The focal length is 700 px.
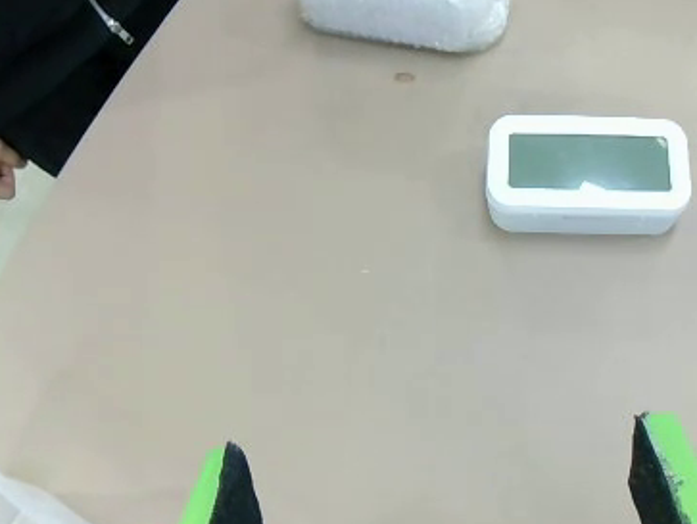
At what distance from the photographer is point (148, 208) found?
54.3 cm

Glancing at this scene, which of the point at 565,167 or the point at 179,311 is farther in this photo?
the point at 179,311

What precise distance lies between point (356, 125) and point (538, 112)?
5.52 inches

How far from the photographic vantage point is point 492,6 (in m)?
0.497

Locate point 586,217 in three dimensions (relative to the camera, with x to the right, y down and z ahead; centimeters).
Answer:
(15.5, -2.9, 43.5)

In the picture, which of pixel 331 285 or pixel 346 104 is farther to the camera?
pixel 346 104

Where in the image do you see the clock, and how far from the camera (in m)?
(588,175), 0.432 m

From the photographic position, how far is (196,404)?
0.485 meters

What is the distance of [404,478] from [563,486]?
104 millimetres

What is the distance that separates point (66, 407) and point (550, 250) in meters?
0.382

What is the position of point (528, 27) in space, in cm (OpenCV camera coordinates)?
(14.4, -19.0, 52.8)

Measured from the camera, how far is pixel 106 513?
0.472 metres

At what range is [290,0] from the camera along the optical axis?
583mm

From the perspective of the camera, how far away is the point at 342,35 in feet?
1.833

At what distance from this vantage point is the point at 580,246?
0.465m

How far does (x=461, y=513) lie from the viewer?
0.427 metres

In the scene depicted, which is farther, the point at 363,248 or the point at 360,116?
the point at 360,116

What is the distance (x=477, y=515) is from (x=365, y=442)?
0.290ft
